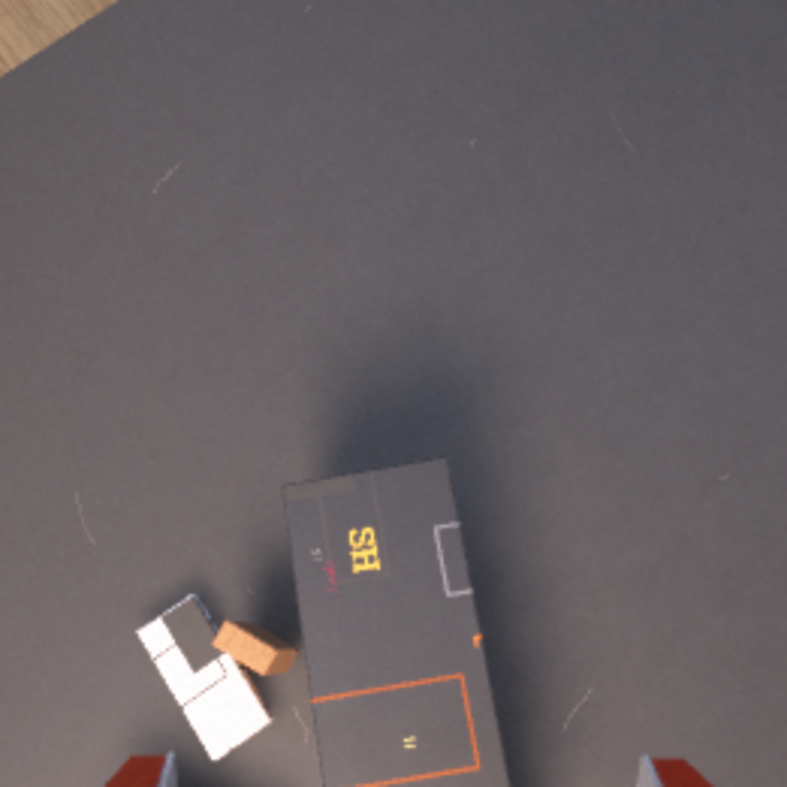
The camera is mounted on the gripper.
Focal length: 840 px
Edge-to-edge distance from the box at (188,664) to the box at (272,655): 0.4 cm
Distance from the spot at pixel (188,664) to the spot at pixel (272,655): 5.8 cm
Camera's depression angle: 72 deg
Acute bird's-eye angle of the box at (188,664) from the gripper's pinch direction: 55 deg
